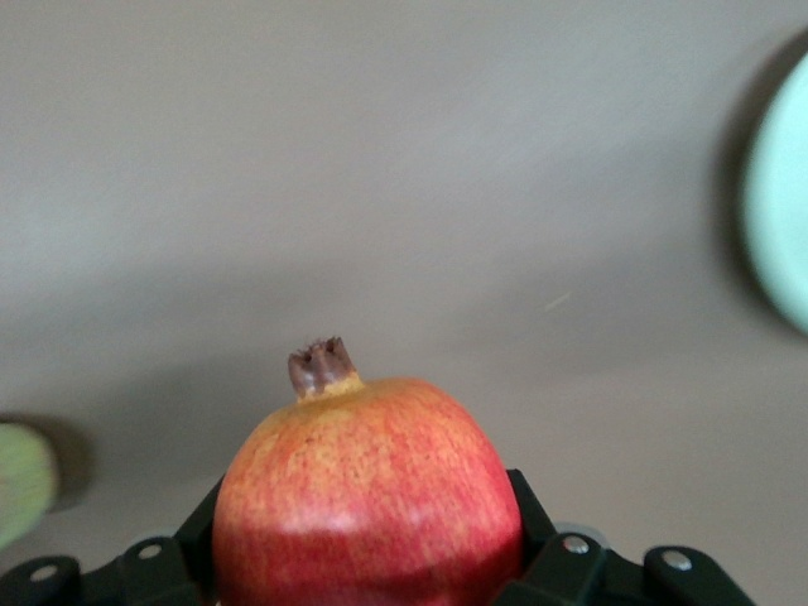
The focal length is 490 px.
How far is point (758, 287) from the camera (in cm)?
33.5
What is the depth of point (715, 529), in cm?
37.0
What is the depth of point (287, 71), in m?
0.29
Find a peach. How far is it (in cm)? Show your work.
Pixel: (19, 480)
Edges: (29, 428), (29, 530)
Span in the image = 530 - 428 = 102 px
True span ≈ 6.1 cm
Distance from the camera = focal length × true span / span in the image = 490 × 6.1 / 102 = 29.3 cm
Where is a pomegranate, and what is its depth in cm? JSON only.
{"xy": [368, 494], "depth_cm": 10.0}
